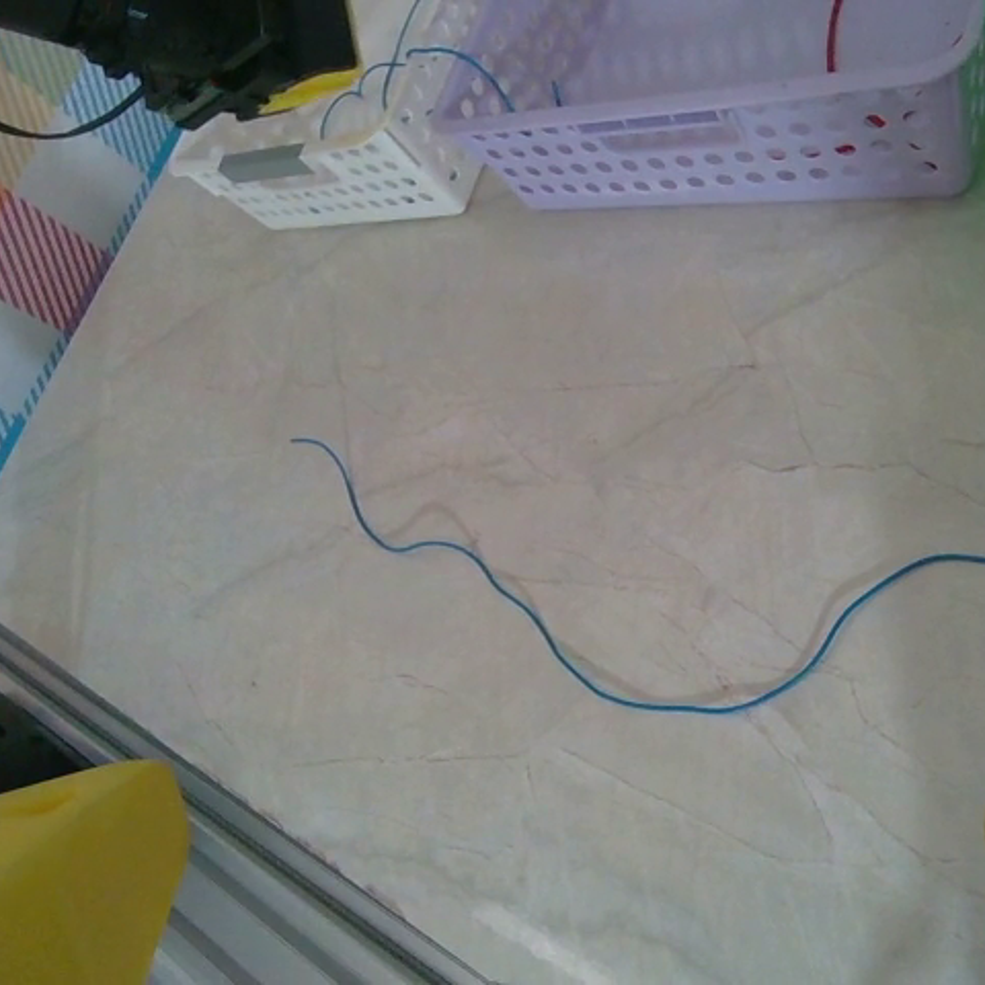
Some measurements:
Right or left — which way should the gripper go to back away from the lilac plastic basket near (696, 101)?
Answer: left
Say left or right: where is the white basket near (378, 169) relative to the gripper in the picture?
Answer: left
